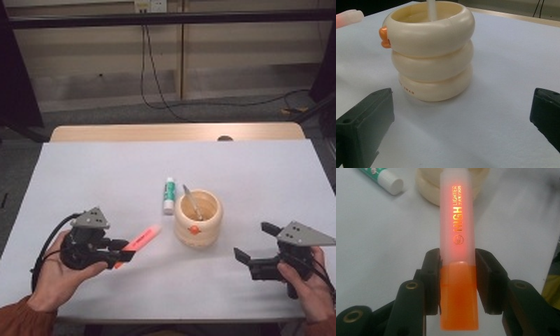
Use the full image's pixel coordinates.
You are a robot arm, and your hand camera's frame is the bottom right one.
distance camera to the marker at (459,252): 8.5 cm.
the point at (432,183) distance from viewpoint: 19.6 cm.
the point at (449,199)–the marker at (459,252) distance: 3.4 cm.
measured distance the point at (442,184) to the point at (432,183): 11.0 cm.
